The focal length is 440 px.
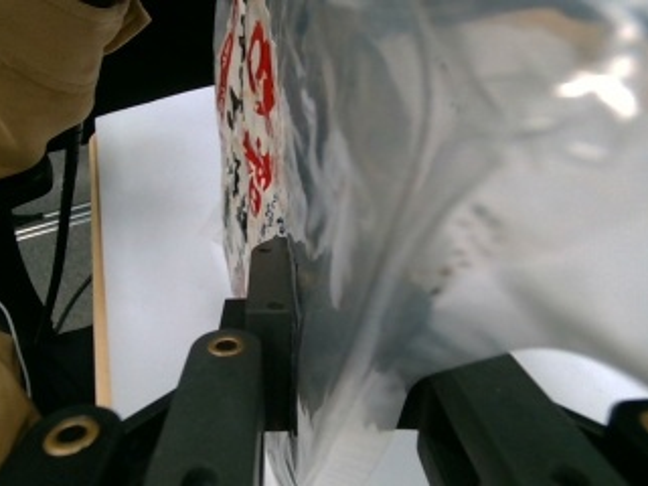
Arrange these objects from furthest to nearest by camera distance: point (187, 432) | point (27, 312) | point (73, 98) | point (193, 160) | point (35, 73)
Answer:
1. point (27, 312)
2. point (193, 160)
3. point (73, 98)
4. point (35, 73)
5. point (187, 432)

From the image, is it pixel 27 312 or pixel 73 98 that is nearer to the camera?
pixel 73 98

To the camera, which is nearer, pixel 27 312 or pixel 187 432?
pixel 187 432

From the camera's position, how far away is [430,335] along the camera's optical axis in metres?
0.070

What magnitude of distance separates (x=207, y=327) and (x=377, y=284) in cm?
24.5

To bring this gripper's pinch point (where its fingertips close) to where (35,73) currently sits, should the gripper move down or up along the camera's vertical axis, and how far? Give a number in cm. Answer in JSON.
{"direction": "up", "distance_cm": 11.5}

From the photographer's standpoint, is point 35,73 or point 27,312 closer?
point 35,73

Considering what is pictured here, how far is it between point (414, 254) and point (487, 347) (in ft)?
0.064

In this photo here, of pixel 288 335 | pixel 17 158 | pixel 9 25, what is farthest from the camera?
pixel 17 158

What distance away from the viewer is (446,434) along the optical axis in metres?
0.067

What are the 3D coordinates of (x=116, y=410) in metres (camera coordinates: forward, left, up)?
(0.258, 0.128, -0.103)

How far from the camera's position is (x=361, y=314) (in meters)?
0.070

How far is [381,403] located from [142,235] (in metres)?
0.316

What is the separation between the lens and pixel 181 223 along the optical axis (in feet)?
1.160

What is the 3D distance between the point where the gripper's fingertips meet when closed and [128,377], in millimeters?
216

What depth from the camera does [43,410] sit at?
342 millimetres

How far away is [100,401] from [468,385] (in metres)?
0.271

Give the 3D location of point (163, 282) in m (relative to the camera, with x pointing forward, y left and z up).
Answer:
(0.317, 0.120, -0.029)

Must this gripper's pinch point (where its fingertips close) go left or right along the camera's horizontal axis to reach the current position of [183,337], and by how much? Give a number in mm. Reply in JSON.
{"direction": "left", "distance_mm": 92}

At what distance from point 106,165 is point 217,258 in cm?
17.4

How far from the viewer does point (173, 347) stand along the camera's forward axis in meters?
0.283

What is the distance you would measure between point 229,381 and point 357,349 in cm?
2.1

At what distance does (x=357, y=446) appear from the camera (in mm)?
78

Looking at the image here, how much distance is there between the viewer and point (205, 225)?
13.82 inches

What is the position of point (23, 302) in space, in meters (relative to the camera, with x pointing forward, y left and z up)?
(0.465, 0.340, -0.068)

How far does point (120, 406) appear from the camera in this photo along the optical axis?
10.20 inches

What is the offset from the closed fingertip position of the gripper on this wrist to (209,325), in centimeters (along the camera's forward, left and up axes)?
(18.0, 7.6, -4.9)
